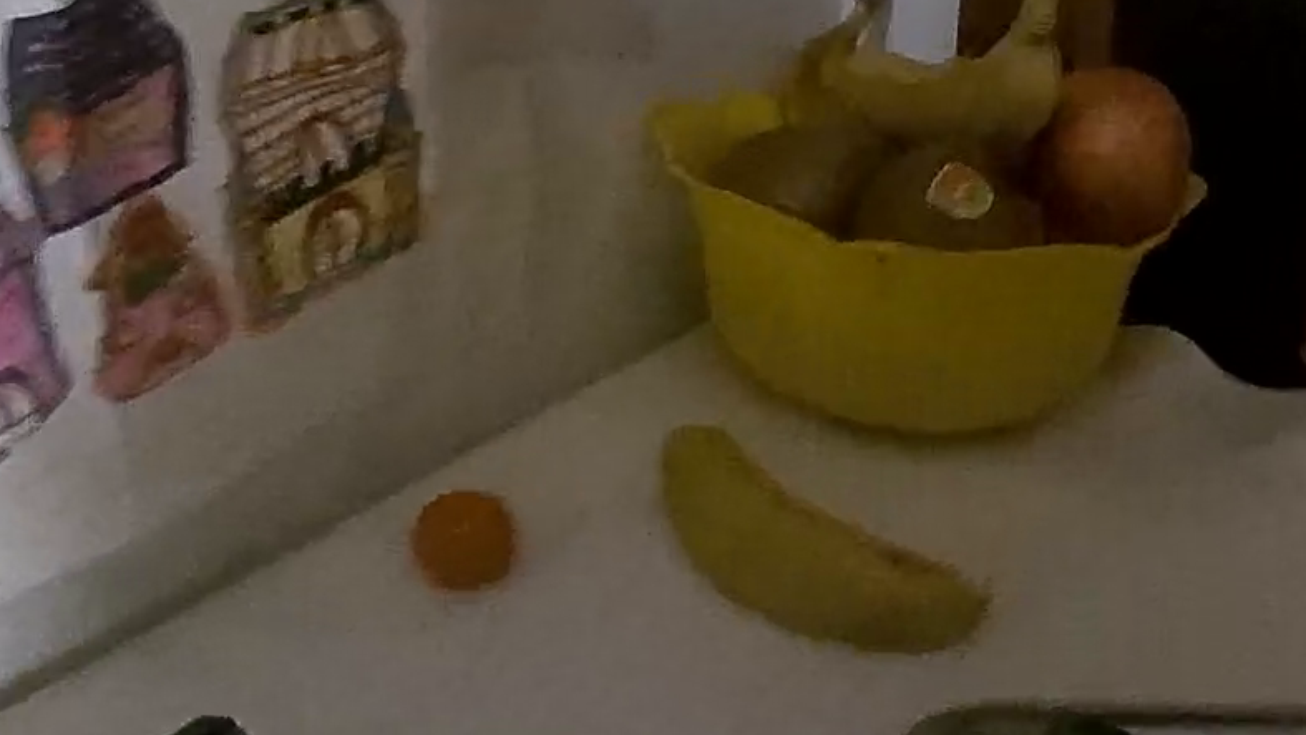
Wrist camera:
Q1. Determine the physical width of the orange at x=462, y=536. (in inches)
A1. 1.3 in

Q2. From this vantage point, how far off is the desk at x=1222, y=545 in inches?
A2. 16.2 in

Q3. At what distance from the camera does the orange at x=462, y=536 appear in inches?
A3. 15.2 in

